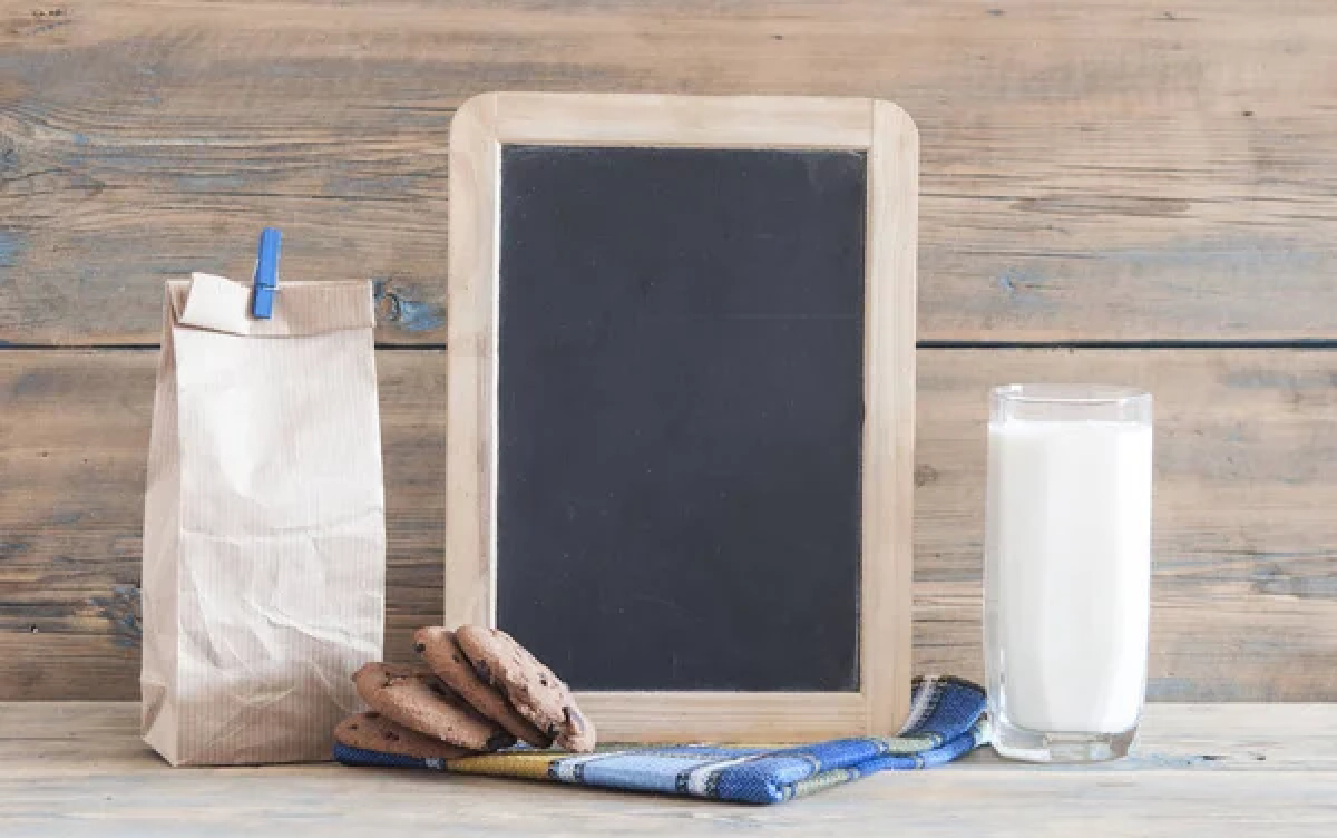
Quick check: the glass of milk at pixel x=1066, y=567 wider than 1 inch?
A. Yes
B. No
A
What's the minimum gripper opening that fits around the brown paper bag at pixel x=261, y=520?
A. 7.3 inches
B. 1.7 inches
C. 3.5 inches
C
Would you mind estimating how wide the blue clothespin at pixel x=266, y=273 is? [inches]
0.3 inches.
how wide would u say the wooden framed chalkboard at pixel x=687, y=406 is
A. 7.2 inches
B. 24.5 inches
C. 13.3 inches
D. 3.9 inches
A
